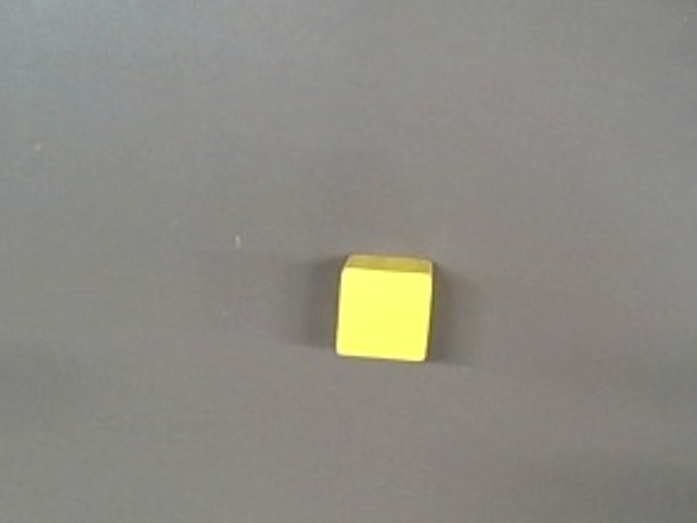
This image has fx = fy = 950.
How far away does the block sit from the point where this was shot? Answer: 0.514 meters
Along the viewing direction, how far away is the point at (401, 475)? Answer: 0.587 meters
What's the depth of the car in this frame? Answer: no car in view
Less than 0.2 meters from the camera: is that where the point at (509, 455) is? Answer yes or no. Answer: no
